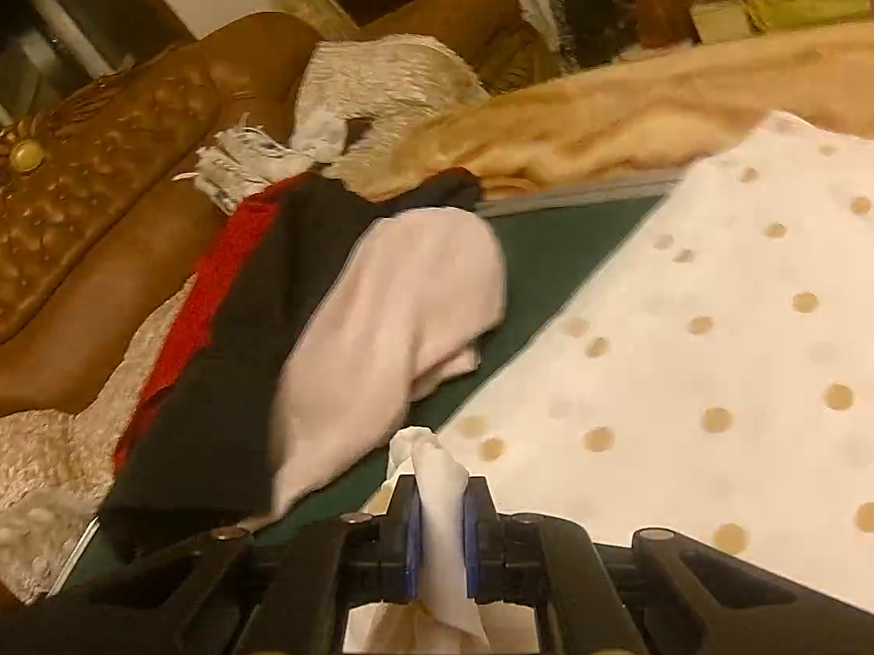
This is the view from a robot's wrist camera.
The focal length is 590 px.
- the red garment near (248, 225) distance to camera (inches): 16.4
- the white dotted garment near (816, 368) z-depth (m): 0.209
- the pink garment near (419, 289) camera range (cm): 35.1
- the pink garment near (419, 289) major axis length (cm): 20.8
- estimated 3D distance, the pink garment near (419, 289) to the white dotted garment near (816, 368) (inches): 8.9
